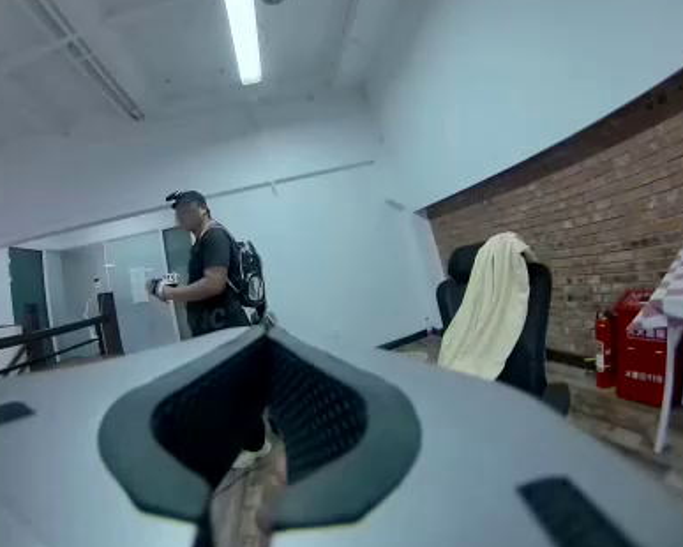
1. How much larger is the depth of point 366,182 than that of point 196,189?
[1] 0.9 m
[2] 0.4 m
[3] 1.9 m
2
2. How much larger is the depth of point 186,133 than that of point 83,36?
[1] 0.3 m
[2] 0.7 m
[3] 1.4 m
[4] 2.9 m
3
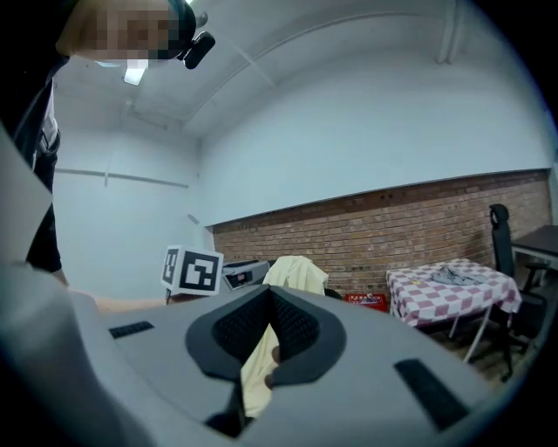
3. How much larger is the depth of point 226,242 than that of point 221,261?
[1] 2.3 m
[2] 3.4 m
[3] 1.6 m
[4] 5.0 m
3
